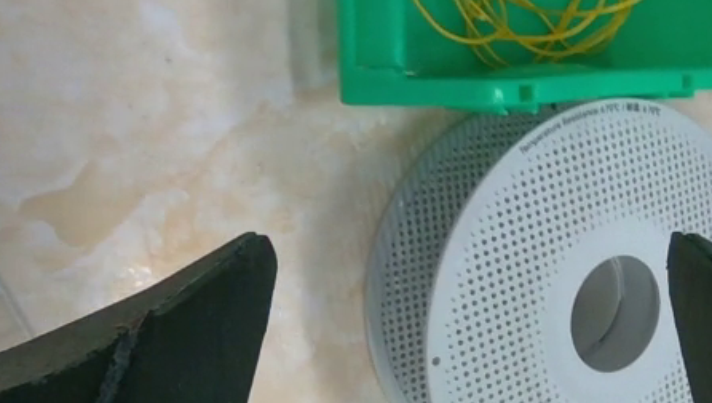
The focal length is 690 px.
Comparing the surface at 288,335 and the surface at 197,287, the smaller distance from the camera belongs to the surface at 197,287.
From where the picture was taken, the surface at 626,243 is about 304 millimetres away.
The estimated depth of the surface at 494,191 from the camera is 275 millimetres.
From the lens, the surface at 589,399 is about 306 millimetres away.
